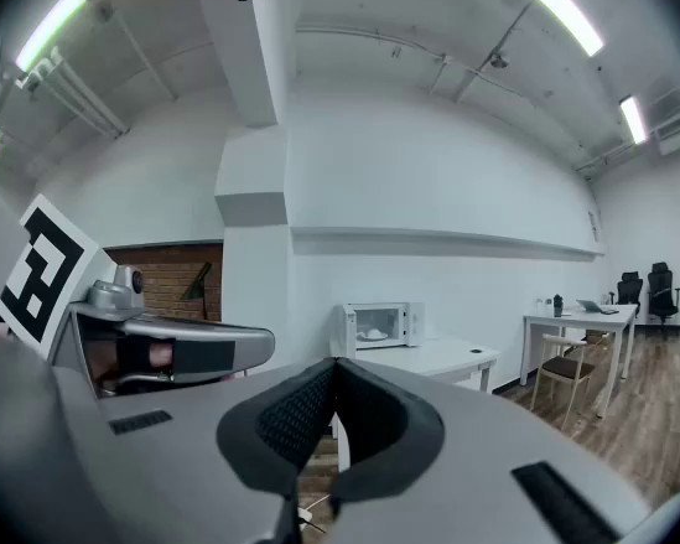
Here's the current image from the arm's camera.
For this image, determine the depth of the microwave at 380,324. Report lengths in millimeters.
1203 mm from the camera.

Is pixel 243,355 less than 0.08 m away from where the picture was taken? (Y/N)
N

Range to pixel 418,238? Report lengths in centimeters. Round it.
Estimated at 133 cm.

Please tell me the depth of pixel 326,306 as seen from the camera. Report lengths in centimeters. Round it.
122 cm from the camera.

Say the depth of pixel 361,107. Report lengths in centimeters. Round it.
Close to 123 cm.

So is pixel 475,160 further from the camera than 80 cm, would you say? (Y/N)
Y

